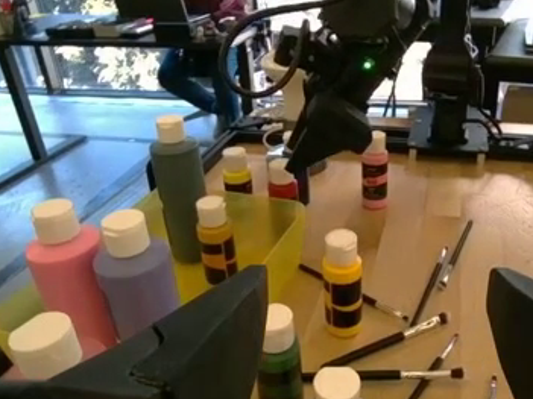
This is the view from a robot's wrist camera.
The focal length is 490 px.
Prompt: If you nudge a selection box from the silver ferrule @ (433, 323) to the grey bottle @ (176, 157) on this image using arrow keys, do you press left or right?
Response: Left.

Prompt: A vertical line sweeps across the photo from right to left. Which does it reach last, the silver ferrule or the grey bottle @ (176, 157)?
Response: The grey bottle.

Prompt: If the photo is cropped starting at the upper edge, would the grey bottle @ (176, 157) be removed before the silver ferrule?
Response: Yes.

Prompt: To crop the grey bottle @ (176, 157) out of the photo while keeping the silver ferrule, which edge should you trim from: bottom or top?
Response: Top.

